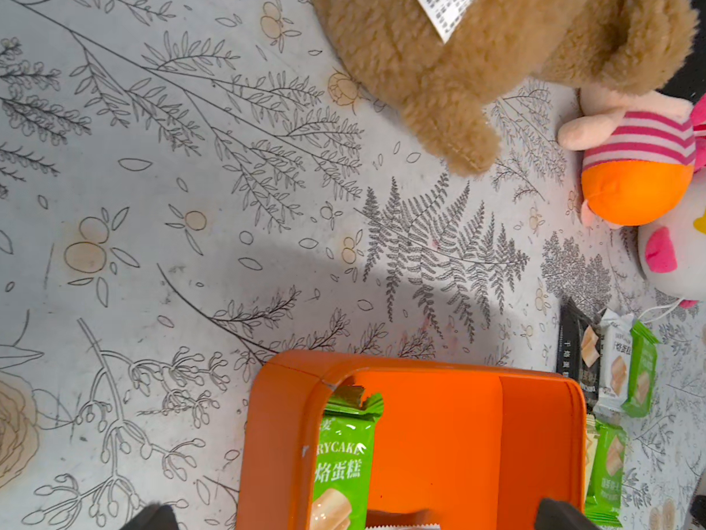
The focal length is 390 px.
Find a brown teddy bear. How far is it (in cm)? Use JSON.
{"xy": [544, 4], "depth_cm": 14.9}
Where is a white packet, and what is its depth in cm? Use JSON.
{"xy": [617, 324], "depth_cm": 35.6}
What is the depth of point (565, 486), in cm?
23.4
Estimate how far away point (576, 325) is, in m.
0.31
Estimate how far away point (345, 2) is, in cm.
17.6
